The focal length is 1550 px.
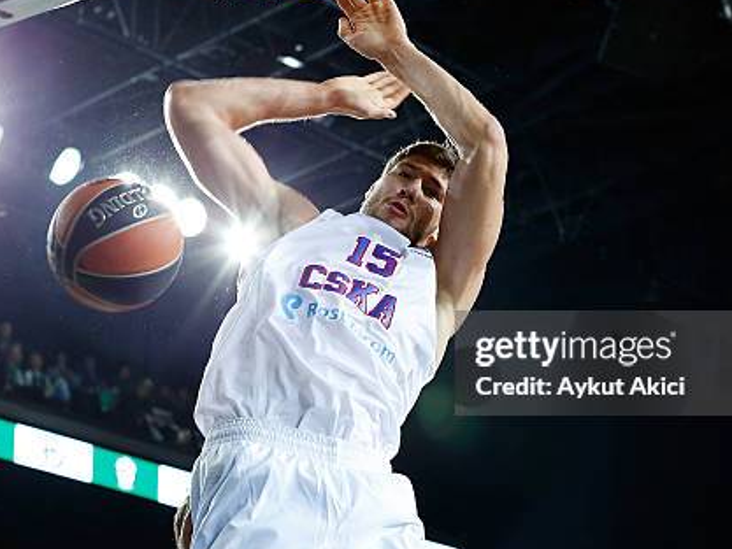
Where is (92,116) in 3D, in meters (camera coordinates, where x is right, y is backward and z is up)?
(-1.79, -10.09, 1.03)

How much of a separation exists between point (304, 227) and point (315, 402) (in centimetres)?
39

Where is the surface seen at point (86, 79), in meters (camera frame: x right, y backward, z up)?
(-1.73, -9.61, 1.21)

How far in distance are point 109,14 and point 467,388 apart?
420 centimetres

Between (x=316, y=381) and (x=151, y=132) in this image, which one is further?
(x=151, y=132)

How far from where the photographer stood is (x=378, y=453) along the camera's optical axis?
2984 mm

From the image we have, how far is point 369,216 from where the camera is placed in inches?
126

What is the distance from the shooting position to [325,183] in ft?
36.0

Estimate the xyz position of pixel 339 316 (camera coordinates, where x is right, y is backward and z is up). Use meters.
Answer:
(-0.05, -2.96, -0.08)

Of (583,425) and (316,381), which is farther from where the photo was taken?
(583,425)

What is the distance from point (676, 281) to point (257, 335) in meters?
9.19

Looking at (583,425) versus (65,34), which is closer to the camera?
(65,34)

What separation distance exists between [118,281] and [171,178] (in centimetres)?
552

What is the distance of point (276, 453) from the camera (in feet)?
9.40

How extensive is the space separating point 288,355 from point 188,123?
0.60 meters

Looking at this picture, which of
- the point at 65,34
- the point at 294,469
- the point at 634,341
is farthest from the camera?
the point at 634,341

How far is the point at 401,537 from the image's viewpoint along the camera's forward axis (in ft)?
9.49

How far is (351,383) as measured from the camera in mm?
2929

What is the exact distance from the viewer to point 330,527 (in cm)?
283

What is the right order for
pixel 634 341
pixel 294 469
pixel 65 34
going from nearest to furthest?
pixel 294 469 < pixel 65 34 < pixel 634 341

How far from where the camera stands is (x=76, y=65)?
9474 mm

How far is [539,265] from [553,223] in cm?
39

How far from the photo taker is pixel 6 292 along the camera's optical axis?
11.0 meters
